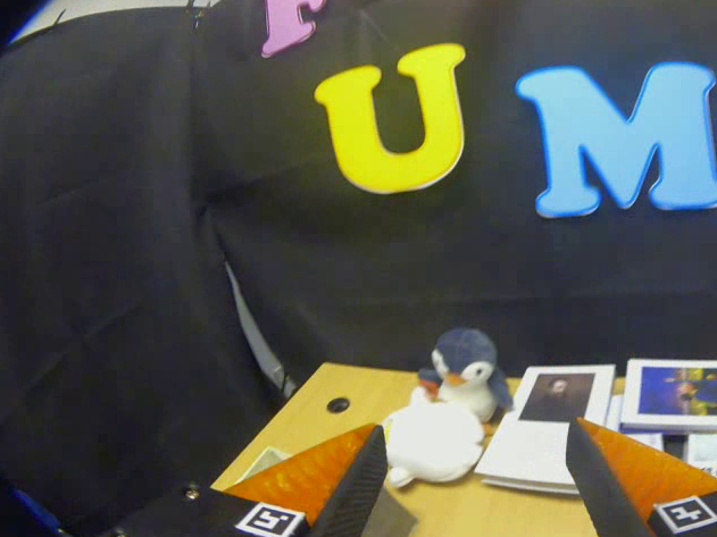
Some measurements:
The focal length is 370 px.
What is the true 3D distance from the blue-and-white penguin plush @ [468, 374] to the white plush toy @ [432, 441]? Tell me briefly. Estimated: 13.0cm.
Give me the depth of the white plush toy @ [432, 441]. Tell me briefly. It's about 48.7cm away.
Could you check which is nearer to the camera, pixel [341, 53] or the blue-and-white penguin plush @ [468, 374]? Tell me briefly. Closer: the blue-and-white penguin plush @ [468, 374]
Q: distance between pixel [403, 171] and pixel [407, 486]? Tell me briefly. Somewhere around 66.9cm.
